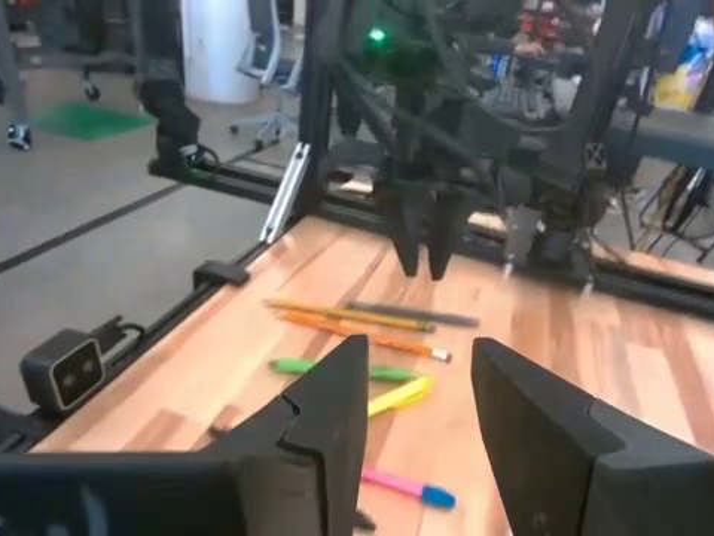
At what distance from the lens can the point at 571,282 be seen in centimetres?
64.1

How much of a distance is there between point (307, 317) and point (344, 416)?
44.6cm

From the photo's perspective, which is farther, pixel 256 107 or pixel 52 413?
pixel 256 107

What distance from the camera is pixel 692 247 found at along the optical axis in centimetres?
296.3

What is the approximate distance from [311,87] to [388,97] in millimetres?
302

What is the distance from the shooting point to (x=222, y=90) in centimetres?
384.3

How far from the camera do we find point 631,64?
500mm

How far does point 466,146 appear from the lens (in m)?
0.369

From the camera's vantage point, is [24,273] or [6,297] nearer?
[6,297]

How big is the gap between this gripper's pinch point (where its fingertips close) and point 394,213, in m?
0.290

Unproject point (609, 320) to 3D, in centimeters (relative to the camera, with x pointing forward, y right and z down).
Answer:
(58.3, 31.2, 6.5)

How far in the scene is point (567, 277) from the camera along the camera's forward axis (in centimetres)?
64.0

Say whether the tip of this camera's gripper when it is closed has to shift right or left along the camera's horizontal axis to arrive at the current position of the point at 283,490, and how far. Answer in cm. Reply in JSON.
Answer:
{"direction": "left", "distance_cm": 2.2}

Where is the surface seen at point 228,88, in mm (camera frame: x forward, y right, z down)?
(3833, -1003, -1403)

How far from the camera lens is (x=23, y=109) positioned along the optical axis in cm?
362.3

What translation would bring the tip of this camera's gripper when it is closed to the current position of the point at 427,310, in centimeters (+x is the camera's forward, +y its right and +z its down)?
(44.9, 6.7, 3.0)

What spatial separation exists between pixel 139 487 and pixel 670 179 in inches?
68.73

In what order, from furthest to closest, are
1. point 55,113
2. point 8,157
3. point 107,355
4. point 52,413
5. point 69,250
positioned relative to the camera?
point 55,113, point 8,157, point 69,250, point 107,355, point 52,413

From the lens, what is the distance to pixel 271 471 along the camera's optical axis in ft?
0.136

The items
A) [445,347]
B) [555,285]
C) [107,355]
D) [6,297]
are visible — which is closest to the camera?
[107,355]

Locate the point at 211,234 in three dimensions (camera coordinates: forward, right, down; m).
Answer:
(2.438, -0.718, -0.166)

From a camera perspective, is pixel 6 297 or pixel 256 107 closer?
pixel 6 297

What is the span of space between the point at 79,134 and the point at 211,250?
1.894 metres

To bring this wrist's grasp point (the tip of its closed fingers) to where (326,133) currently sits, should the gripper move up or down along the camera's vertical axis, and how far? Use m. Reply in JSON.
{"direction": "up", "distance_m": 0.209}

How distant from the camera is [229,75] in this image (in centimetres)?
378.3

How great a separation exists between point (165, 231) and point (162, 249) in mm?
189

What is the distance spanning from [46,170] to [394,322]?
3018mm
